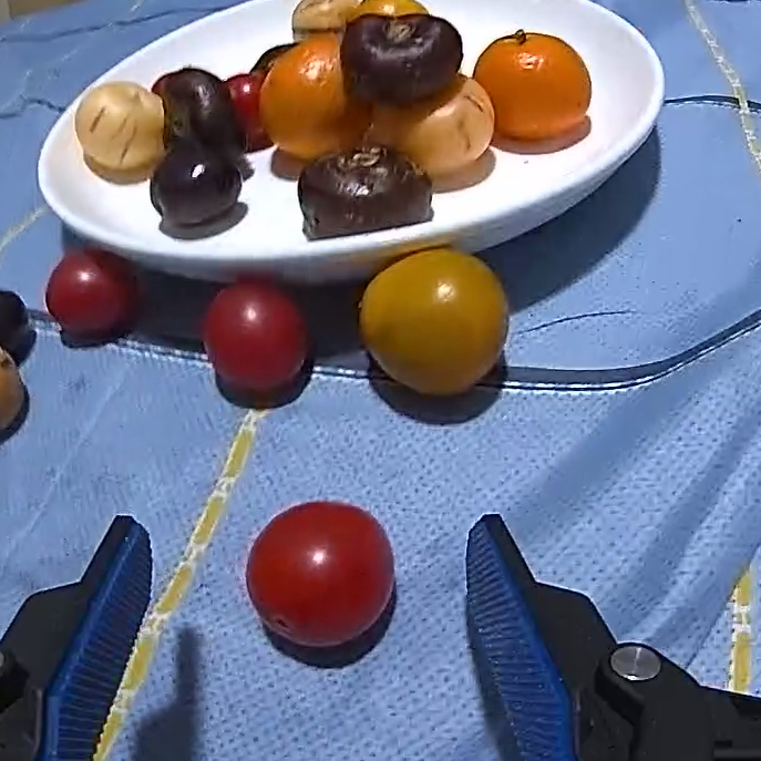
Is the red tomato near 321,573 narrow enough to grasp if the fingers open to 7cm?
Answer: Yes.
In camera depth, does carrying the white plate near 623,89 to the red tomato near 321,573 take it farther from the lens or closer to the lens?
Answer: Closer.
From the camera's view, compared with the red tomato near 321,573, is the white plate near 623,89 right or left?
Answer: Right.
